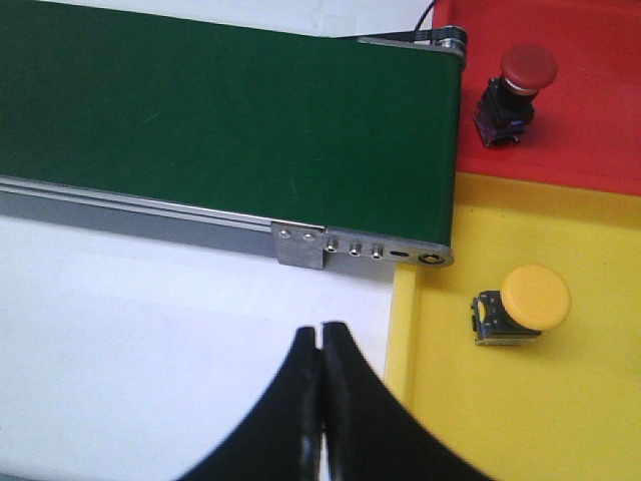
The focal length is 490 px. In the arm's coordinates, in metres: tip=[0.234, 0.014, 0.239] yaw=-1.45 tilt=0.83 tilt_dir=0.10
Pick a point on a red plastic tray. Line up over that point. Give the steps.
Red plastic tray: pixel (582, 140)
Where the gripper would land: (326, 439)
Offset right in the picture ≈ 0.215 m
Offset up in the picture ≈ 0.221 m
Picture right, in the arm's axes = (cos(yaw), sin(yaw)) = (cos(-1.45), sin(-1.45)) = (0.121, -0.993)
Picture up, in the arm's axes = (-sin(yaw), cos(yaw)) = (0.993, 0.121)
Move = offset right × picture right + offset up × picture up = 0.215 × (0.121, -0.993) + 0.221 × (0.993, 0.121) = (0.245, -0.187) m
Target = tip + move = (0.234, 0.014) + (0.245, -0.187) = (0.479, -0.173) m
Length of the move = √(0.245² + (-0.187)²) = 0.308 m
Lined up before moving (within 0.02 m)? 0.308 ≥ 0.02, so no
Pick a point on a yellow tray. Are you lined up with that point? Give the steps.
Yellow tray: pixel (546, 410)
Where the gripper would land: (326, 439)
Offset right in the picture ≈ 0.143 m
Offset up in the picture ≈ 0.015 m
Picture right, in the arm's axes = (cos(yaw), sin(yaw)) = (cos(-1.45), sin(-1.45)) = (0.121, -0.993)
Picture up, in the arm's axes = (-sin(yaw), cos(yaw)) = (0.993, 0.121)
Move = offset right × picture right + offset up × picture up = 0.143 × (0.121, -0.993) + 0.015 × (0.993, 0.121) = (0.032, -0.140) m
Target = tip + move = (0.234, 0.014) + (0.032, -0.140) = (0.266, -0.126) m
Length of the move = √(0.032² + (-0.140)²) = 0.144 m
Lined up (within 0.02 m)? 0.144 ≥ 0.02, so no
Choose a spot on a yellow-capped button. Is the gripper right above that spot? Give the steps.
Yellow-capped button: pixel (535, 295)
Where the gripper would land: (326, 439)
Offset right in the picture ≈ 0.117 m
Offset up in the picture ≈ 0.065 m
Picture right, in the arm's axes = (cos(yaw), sin(yaw)) = (cos(-1.45), sin(-1.45)) = (0.121, -0.993)
Picture up, in the arm's axes = (-sin(yaw), cos(yaw)) = (0.993, 0.121)
Move = offset right × picture right + offset up × picture up = 0.117 × (0.121, -0.993) + 0.065 × (0.993, 0.121) = (0.079, -0.108) m
Target = tip + move = (0.234, 0.014) + (0.079, -0.108) = (0.313, -0.094) m
Length of the move = √(0.079² + (-0.108)²) = 0.134 m
Lined up (within 0.02 m)? 0.134 ≥ 0.02, so no
